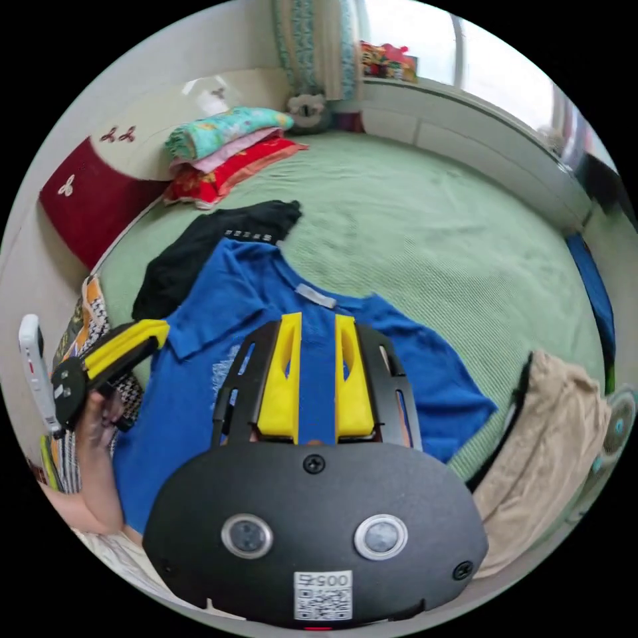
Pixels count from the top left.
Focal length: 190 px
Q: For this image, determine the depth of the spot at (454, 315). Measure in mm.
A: 290 mm
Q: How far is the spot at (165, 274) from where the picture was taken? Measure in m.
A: 0.325 m
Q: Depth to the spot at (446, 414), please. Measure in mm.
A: 221 mm
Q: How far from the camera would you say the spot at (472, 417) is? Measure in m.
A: 0.209 m
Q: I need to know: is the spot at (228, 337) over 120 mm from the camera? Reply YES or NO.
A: YES
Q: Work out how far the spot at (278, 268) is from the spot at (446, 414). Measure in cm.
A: 37.1 cm
